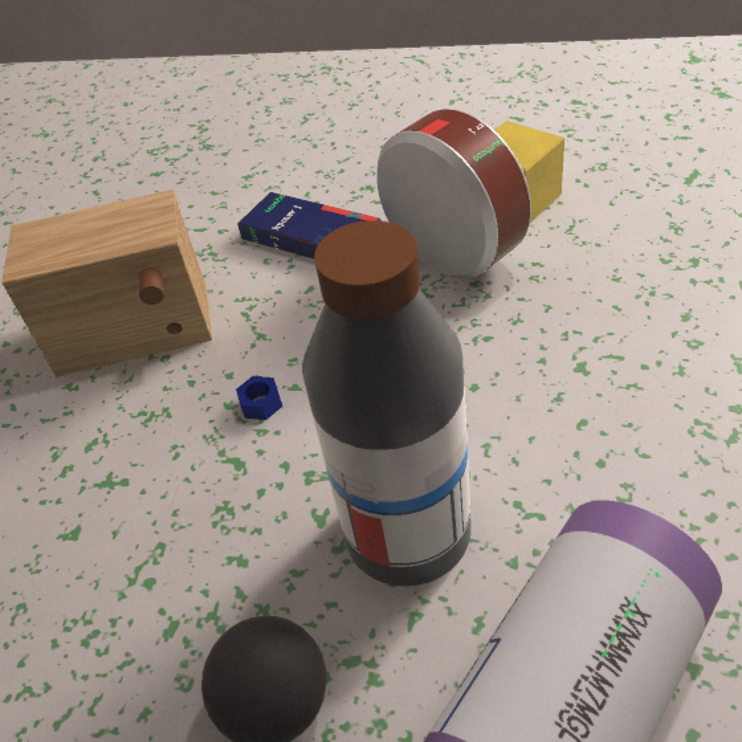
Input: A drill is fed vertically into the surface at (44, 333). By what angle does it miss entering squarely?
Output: 90°
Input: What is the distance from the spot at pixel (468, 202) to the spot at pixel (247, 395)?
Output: 14 cm
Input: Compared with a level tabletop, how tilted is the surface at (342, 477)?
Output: 90°
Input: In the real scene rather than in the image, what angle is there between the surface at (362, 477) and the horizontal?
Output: 90°
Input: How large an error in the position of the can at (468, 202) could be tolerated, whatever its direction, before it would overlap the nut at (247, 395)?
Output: 11 cm
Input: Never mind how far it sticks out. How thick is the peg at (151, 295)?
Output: 1 cm
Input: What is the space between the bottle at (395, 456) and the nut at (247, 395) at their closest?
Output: 7 cm
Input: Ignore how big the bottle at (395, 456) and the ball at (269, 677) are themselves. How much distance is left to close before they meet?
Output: 4 cm
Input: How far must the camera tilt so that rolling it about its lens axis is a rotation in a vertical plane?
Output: 46°
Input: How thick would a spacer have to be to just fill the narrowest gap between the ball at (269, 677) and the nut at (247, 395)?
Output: 12 cm
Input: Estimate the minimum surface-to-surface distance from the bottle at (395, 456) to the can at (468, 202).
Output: 12 cm
